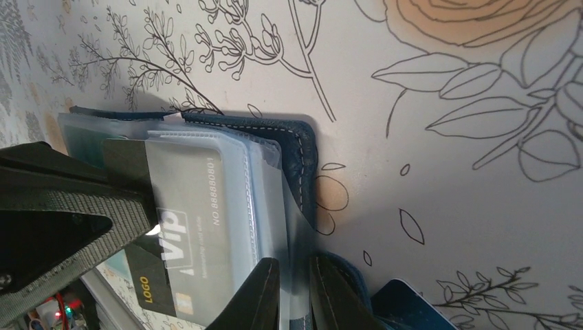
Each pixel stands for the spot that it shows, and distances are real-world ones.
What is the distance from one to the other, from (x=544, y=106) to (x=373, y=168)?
36 millimetres

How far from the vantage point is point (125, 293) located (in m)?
0.242

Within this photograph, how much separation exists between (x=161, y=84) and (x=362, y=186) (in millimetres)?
94

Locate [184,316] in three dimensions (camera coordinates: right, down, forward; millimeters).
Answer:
(-50, 69, 136)

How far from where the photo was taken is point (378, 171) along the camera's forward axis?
7.5 cm

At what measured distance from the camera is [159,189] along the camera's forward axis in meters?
0.118

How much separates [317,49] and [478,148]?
4.4 cm

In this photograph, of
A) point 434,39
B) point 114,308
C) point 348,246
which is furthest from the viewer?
point 114,308

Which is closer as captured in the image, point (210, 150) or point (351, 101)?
point (351, 101)

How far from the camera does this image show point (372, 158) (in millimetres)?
75

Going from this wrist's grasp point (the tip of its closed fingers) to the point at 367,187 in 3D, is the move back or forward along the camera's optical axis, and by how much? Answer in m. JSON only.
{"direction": "back", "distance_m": 0.017}

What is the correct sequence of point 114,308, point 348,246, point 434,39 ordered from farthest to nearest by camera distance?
1. point 114,308
2. point 348,246
3. point 434,39

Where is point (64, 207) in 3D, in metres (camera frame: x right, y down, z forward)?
(-0.088, 0.015, 0.113)

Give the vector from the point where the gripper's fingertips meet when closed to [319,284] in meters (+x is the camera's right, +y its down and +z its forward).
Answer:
(0.005, -0.005, -0.021)

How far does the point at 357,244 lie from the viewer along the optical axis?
85mm

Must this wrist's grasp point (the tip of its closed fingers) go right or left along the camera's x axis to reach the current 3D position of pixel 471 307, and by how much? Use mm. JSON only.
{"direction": "right", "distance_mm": 41}

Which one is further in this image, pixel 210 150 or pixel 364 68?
pixel 210 150

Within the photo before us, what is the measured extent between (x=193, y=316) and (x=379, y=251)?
9.6 cm

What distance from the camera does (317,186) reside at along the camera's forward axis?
88 millimetres

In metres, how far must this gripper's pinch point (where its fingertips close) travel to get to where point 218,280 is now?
0.037

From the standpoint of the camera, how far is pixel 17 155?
129 mm

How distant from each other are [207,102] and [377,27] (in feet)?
0.216

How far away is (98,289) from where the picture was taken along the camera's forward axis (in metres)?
0.288

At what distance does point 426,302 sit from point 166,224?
0.099 meters

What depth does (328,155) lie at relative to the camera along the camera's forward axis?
83 mm

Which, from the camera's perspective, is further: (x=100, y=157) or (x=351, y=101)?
(x=100, y=157)

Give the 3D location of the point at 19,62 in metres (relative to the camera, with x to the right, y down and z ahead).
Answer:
(-0.220, -0.084, 0.236)
